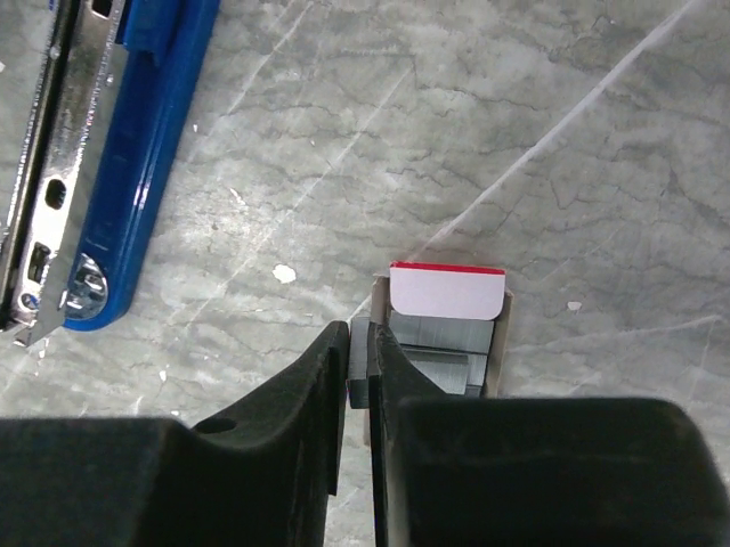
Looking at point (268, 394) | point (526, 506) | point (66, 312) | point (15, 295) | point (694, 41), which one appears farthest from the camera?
point (66, 312)

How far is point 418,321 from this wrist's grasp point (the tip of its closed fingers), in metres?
0.03

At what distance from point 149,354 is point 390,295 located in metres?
0.10

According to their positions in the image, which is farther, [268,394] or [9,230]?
[9,230]

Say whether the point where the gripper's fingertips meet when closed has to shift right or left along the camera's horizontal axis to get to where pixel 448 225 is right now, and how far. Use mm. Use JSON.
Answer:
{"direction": "right", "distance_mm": 29}

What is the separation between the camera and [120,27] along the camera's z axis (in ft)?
0.39

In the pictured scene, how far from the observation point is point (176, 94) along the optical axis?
5.75 inches

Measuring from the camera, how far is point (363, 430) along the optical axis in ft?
0.63

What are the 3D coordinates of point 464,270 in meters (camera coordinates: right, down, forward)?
(0.030, -0.001, 0.150)

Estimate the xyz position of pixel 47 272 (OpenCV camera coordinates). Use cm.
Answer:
(-9.2, 0.0, 14.5)

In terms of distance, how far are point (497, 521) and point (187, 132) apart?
0.15 metres

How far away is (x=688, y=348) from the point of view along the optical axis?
0.16 m

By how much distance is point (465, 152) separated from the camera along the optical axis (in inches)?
5.84

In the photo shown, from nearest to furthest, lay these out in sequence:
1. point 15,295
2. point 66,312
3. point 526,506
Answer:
1. point 526,506
2. point 15,295
3. point 66,312

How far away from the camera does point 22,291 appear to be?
150 millimetres

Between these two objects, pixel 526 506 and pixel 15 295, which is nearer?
pixel 526 506

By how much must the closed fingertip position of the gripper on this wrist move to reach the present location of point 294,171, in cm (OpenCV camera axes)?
(-2.0, -5.0, 0.8)

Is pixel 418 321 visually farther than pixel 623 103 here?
Yes

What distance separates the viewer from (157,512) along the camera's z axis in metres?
0.03

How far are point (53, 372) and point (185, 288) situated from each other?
7.3 centimetres

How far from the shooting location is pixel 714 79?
0.13 metres

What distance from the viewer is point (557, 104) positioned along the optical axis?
0.460 ft

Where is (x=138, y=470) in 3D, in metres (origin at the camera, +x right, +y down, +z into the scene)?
(-0.014, 0.013, 0.032)

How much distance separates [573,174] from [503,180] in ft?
0.07

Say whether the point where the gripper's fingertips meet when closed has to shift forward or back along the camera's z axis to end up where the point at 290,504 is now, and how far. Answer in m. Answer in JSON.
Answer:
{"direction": "back", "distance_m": 0.092}

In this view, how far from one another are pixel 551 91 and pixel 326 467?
11.7 centimetres

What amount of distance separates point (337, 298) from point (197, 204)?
5.6cm
